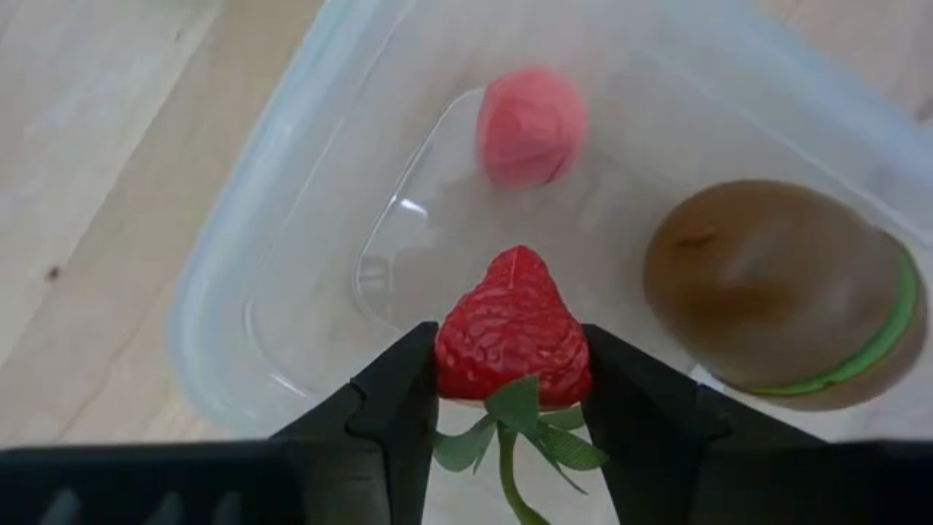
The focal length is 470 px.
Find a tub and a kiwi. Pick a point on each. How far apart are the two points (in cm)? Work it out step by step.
Tub: at (263, 250), depth ≈ 14.3 cm
Kiwi: at (766, 285), depth ≈ 10.0 cm
Difference across the image ≈ 12.7 cm
Depth difference = 14.3 - 10.0 = 4.3 cm
Distance = √(difference across the image² + depth difference²) = √(12.7² + 4.3²) = 13.4 cm
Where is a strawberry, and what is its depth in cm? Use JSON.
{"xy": [513, 346], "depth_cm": 8.8}
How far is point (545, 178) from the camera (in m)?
0.126
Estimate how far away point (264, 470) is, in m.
0.035
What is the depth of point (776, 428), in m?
0.060
